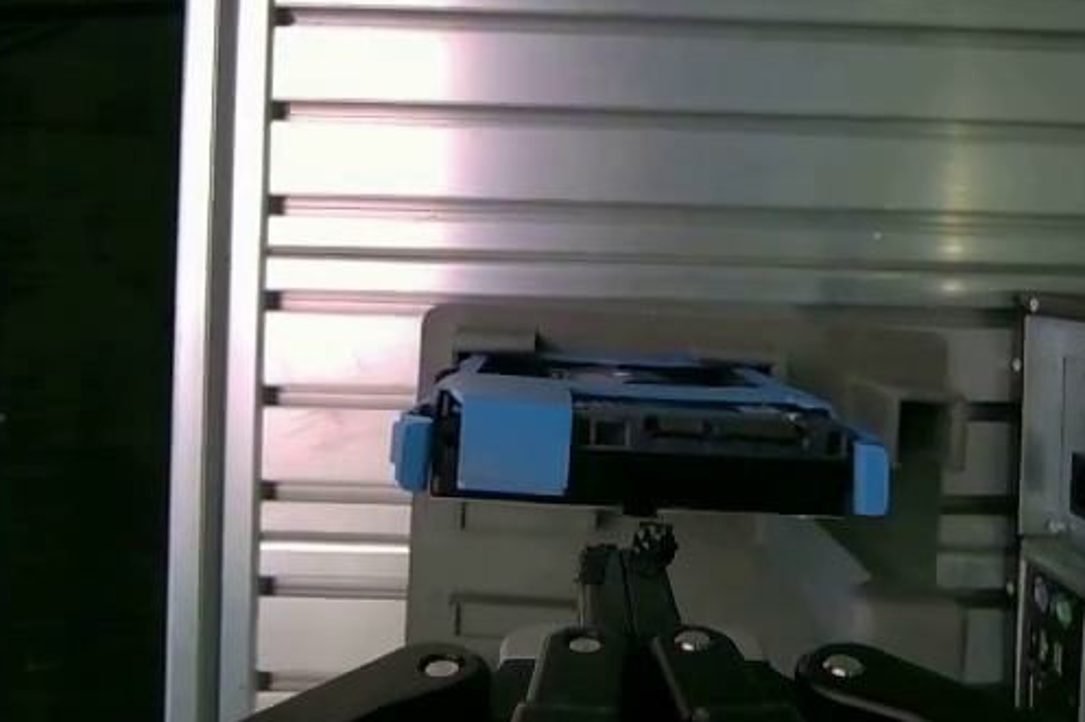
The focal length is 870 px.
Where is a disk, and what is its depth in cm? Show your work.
Pixel: (638, 446)
Edge pixels: (399, 422), (885, 449)
Span in the image = sqrt((885 - 399)^2 + (449 - 422)^2) = 487 px
Real span ≈ 11.2 cm
Distance = focal length * real span / span in the image = 870 * 11.2 / 487 = 20.0 cm
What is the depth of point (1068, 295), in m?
0.330
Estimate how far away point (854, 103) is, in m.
0.362
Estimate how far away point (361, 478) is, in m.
0.357
